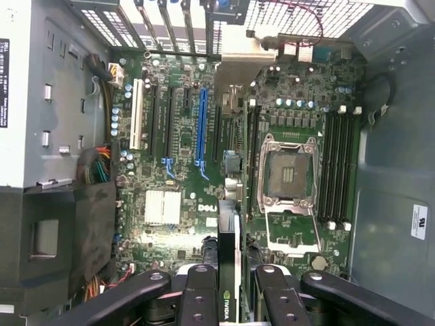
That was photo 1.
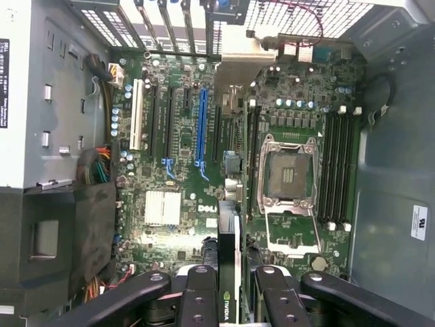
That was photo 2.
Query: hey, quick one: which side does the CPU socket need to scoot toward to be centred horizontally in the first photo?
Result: Left.
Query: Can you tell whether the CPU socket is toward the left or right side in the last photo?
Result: Right.
